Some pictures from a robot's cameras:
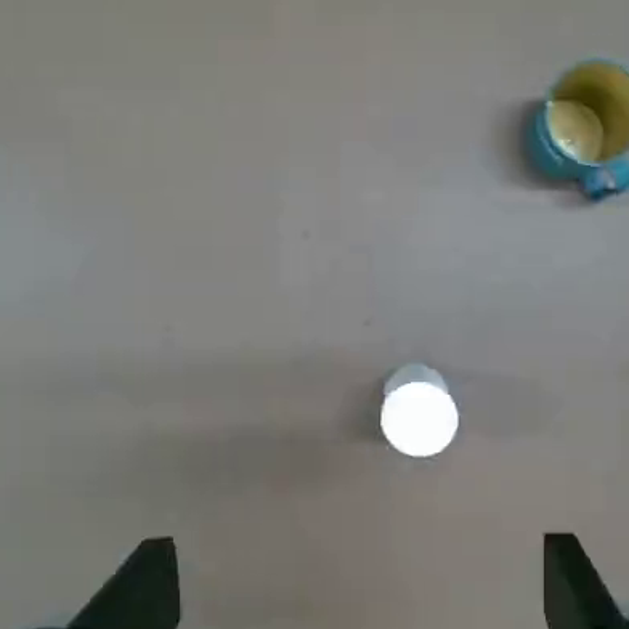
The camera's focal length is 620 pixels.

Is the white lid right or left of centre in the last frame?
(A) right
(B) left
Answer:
(A)
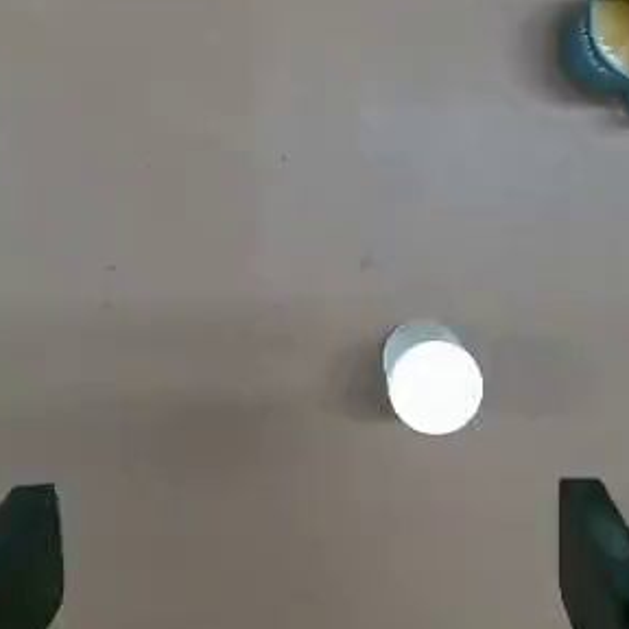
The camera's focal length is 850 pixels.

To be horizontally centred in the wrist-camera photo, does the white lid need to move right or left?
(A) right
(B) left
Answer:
(B)
